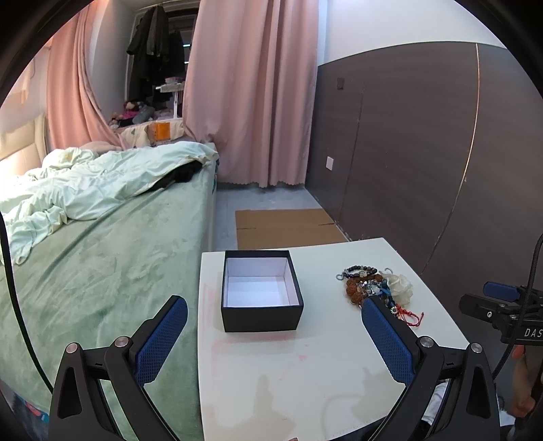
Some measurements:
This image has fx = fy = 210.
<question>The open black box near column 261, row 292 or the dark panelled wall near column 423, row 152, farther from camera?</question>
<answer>dark panelled wall</answer>
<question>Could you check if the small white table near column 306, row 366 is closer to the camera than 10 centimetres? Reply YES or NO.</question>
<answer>NO</answer>
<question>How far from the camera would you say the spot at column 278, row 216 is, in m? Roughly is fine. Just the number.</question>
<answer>1.47</answer>
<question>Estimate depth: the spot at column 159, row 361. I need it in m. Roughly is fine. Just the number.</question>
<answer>0.07</answer>
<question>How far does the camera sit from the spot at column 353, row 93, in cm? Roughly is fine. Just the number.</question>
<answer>102</answer>
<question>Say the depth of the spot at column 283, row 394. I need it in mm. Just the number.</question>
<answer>200</answer>
